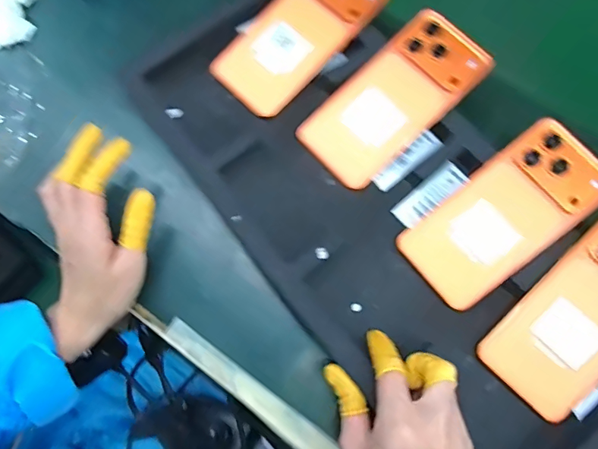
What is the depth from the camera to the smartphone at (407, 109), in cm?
38.5
